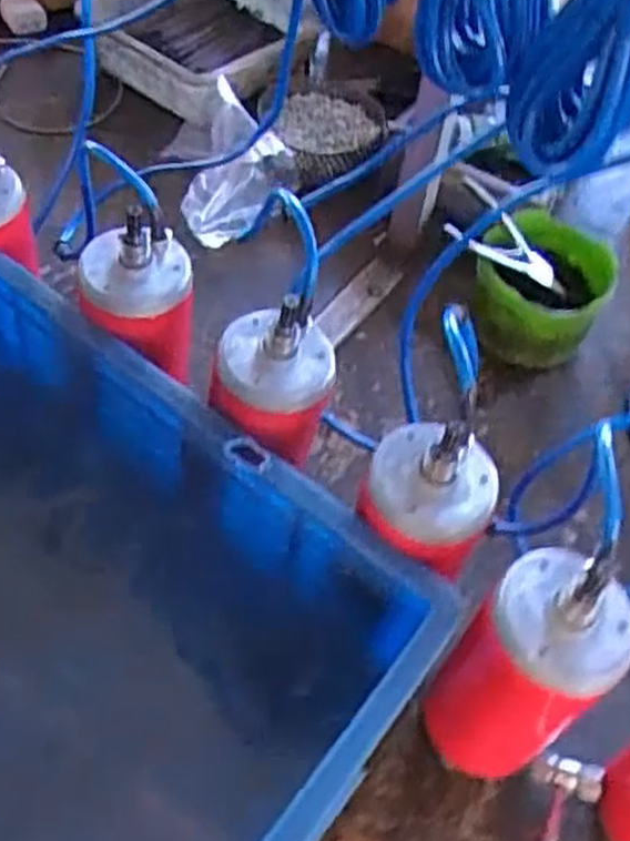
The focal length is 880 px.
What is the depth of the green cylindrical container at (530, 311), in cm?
78.2
